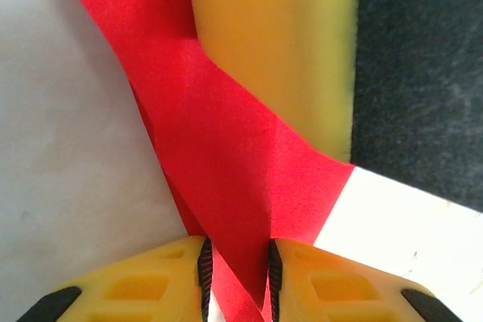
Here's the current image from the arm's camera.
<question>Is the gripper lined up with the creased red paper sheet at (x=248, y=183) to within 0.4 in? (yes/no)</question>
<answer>No.</answer>
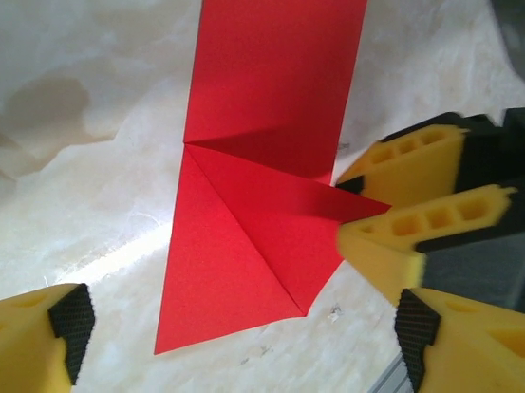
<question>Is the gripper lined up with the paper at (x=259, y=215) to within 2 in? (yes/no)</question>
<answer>Yes.</answer>
